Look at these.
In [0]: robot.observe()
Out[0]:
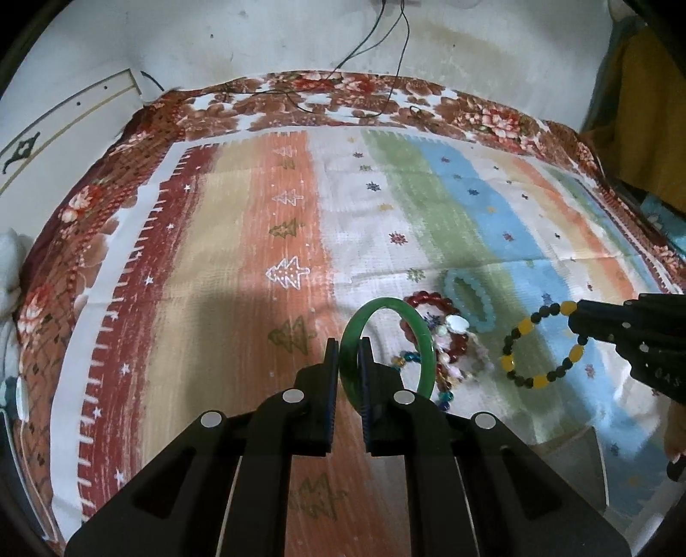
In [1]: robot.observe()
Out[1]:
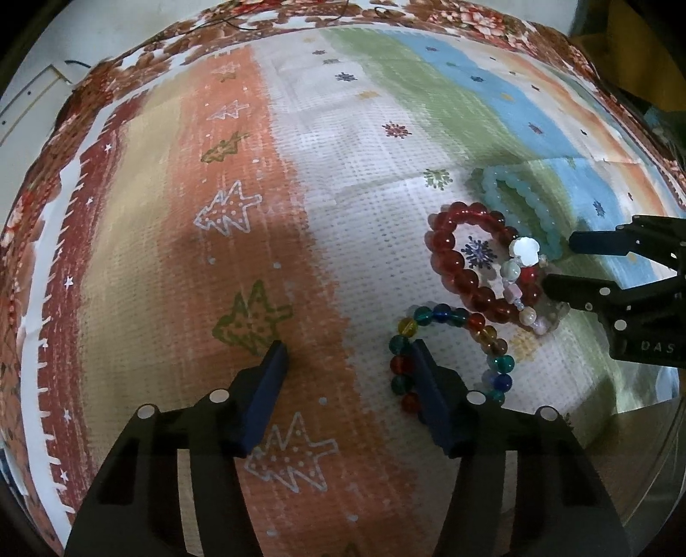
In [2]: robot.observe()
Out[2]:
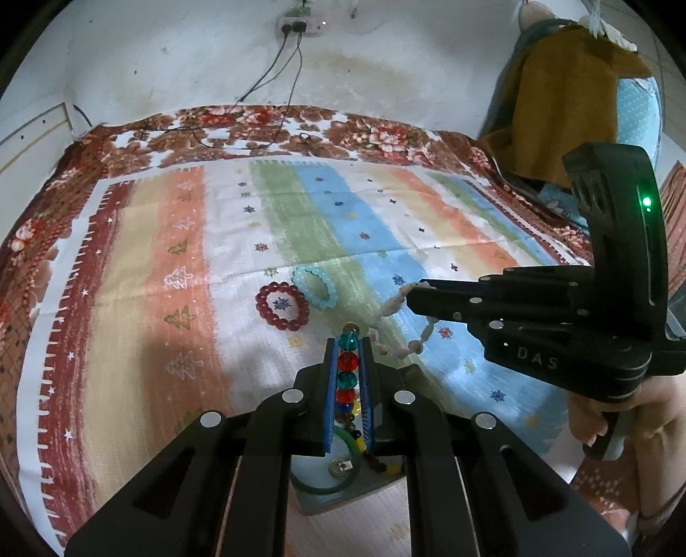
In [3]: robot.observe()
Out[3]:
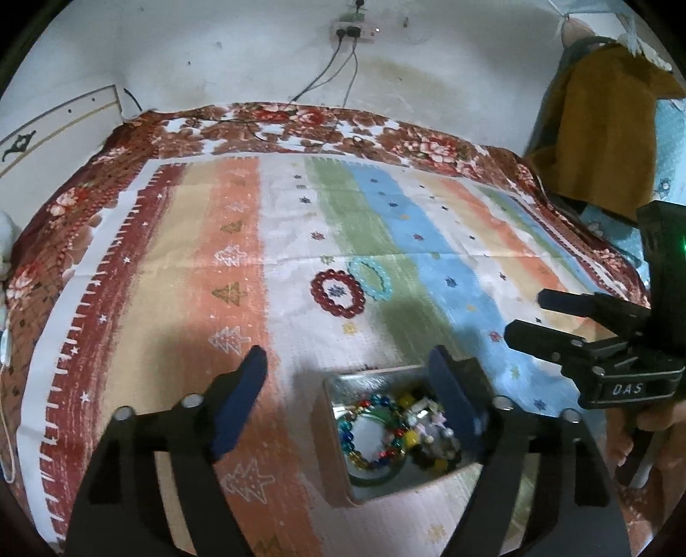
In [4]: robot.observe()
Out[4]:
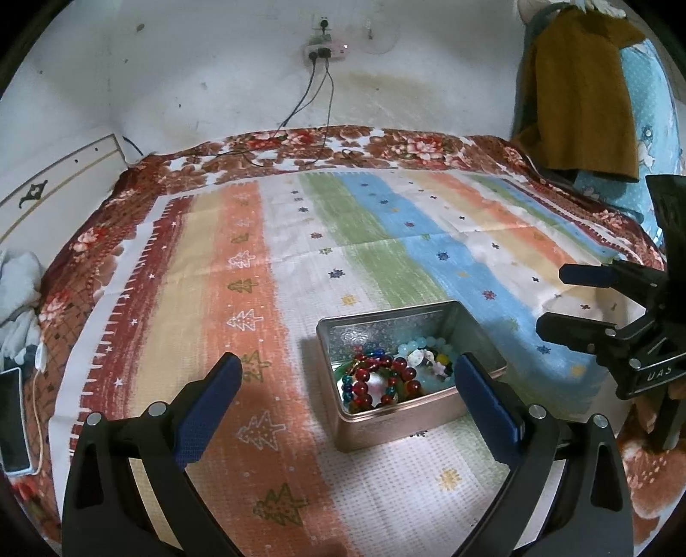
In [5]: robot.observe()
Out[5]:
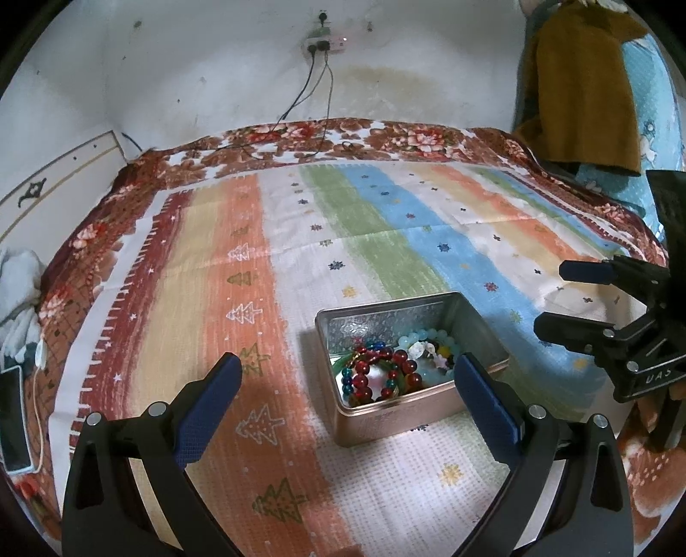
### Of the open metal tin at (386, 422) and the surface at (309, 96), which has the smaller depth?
the open metal tin at (386, 422)

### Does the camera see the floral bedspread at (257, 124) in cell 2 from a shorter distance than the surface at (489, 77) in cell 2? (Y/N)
Y

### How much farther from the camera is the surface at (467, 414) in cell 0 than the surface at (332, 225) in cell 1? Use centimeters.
5cm

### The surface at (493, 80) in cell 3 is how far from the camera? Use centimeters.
88cm

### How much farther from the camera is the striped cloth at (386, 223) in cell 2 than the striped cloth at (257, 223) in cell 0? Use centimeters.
23cm

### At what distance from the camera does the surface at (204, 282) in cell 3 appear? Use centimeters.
29cm

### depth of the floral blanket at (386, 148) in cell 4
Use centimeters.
96cm

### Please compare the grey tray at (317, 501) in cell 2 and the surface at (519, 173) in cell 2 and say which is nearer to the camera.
the grey tray at (317, 501) in cell 2

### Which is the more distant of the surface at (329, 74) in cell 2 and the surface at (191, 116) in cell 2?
the surface at (329, 74) in cell 2

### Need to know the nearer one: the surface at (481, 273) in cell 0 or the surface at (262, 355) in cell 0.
the surface at (262, 355) in cell 0

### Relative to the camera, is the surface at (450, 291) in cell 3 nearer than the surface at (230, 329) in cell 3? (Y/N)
N

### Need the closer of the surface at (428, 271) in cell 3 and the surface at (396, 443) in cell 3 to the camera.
the surface at (396, 443) in cell 3

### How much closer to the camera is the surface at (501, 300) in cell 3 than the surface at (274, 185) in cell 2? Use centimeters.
15cm

